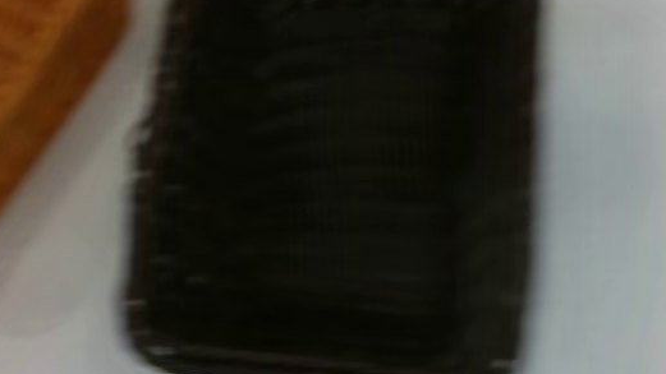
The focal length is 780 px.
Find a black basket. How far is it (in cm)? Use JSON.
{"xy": [335, 187], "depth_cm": 52.1}
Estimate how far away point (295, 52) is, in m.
0.56
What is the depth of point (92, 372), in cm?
51.4
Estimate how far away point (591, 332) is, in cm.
46.7
